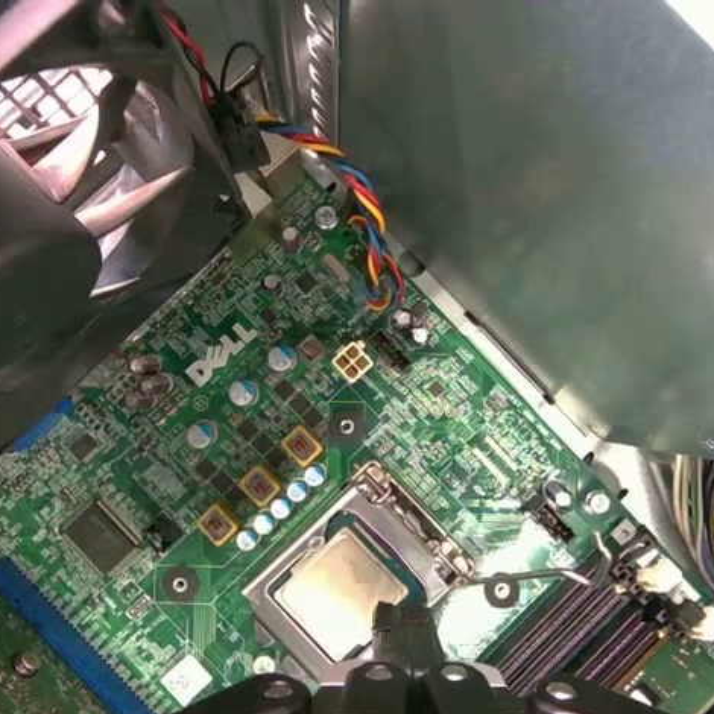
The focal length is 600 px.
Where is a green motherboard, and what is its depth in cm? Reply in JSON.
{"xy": [187, 520], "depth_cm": 19.8}
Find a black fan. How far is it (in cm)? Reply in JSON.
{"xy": [25, 251], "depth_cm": 9.2}
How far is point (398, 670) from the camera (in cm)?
10.8
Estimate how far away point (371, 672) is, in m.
0.11
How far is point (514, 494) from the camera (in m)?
0.20
